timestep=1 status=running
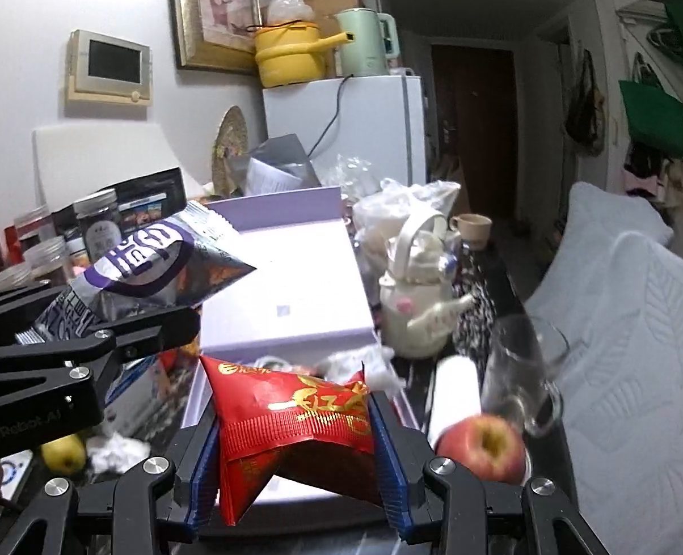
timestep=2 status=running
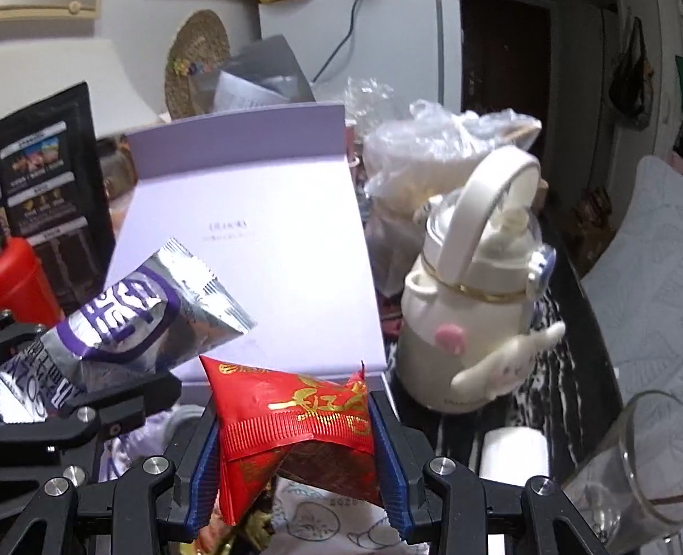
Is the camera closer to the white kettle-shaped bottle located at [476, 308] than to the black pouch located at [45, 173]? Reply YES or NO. YES
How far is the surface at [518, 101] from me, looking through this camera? The surface at [518, 101] sits about 111.4 in away.
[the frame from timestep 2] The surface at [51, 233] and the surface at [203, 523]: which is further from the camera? The surface at [51, 233] is deeper.
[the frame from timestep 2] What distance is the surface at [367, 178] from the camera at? 12.9 in, roughly.
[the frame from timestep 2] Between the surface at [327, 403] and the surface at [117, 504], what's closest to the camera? Looks like the surface at [117, 504].
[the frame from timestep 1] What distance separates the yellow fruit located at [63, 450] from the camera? The depth is 9.9 in.
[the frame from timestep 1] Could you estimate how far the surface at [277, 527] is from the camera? The depth is 9.5 in.
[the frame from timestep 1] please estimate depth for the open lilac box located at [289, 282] It's about 18.9 in away.
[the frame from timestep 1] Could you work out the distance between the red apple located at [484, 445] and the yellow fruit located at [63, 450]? Just about 16.4 in.
